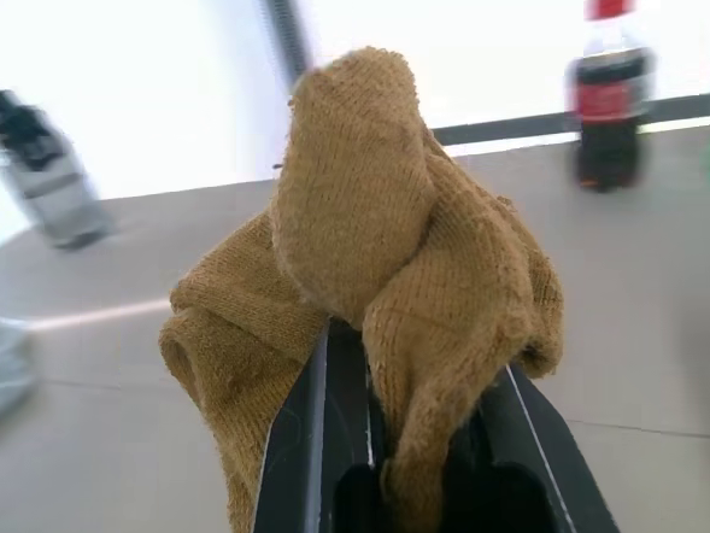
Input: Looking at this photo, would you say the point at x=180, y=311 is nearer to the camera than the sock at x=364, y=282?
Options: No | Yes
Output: No
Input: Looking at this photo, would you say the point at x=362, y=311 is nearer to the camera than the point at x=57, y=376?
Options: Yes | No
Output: Yes
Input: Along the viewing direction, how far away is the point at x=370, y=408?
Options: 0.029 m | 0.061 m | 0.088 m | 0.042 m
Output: 0.061 m
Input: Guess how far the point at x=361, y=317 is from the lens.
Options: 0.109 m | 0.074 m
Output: 0.074 m
